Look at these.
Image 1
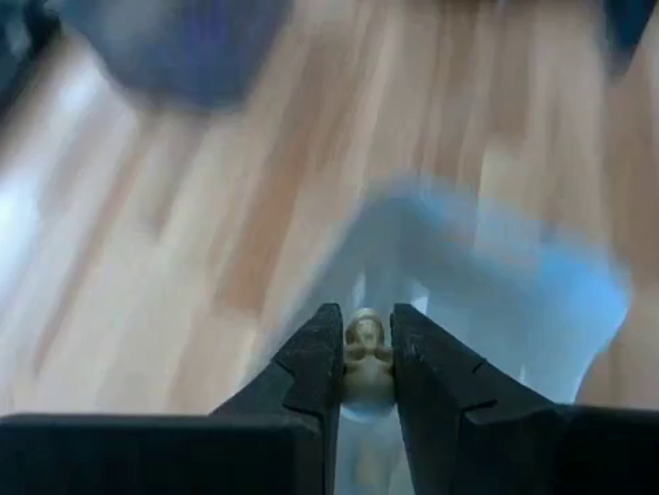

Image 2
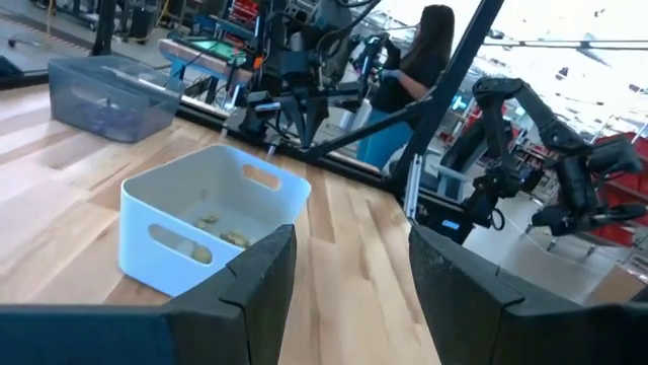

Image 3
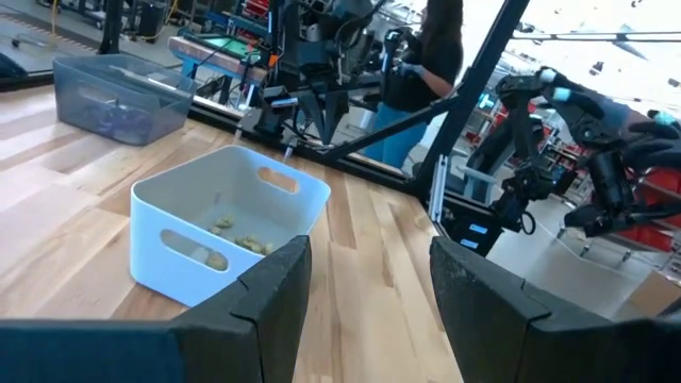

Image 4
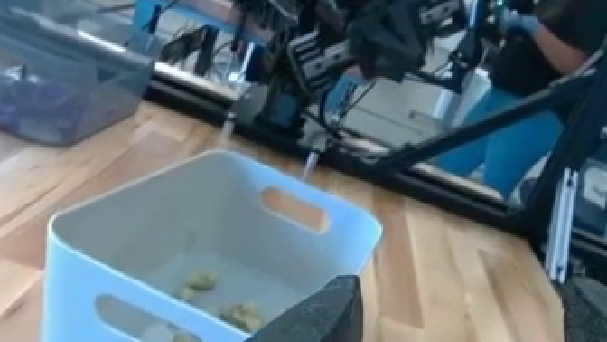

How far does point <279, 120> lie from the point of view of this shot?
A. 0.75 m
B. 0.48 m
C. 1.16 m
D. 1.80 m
A.
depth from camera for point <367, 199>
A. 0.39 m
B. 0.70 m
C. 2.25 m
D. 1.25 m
B.
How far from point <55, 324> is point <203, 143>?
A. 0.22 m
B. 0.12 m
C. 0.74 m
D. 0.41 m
D.
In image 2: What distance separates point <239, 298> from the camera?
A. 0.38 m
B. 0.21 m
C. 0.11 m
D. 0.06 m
D.
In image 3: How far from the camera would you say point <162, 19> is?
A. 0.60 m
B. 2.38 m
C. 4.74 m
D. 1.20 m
C.
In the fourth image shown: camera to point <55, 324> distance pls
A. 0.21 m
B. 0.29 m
B.
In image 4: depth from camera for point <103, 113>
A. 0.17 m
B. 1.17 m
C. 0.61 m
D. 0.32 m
C.
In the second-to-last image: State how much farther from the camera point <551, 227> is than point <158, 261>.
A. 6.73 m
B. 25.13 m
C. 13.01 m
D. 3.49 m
D.
